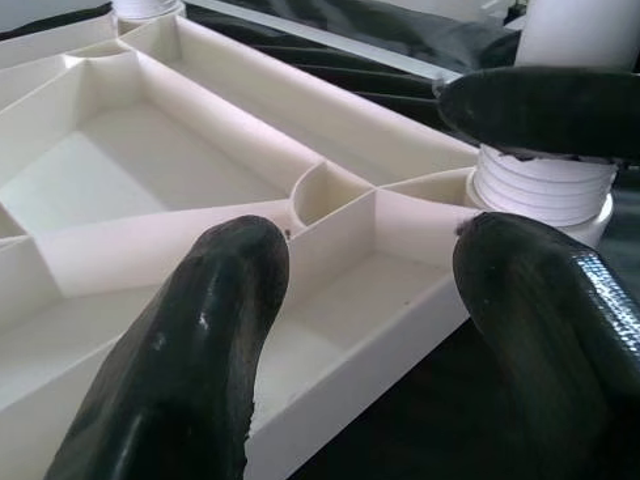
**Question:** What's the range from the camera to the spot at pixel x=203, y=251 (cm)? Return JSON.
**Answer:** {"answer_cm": 8.2}

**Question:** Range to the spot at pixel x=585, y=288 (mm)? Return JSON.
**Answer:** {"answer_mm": 65}

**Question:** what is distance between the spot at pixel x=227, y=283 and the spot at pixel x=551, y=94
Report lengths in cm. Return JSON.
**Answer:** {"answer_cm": 12.1}

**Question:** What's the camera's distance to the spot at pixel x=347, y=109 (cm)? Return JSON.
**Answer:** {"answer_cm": 26.4}

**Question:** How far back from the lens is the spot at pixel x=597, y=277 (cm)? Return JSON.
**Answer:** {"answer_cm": 6.7}

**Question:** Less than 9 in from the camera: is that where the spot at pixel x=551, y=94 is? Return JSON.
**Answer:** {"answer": true}

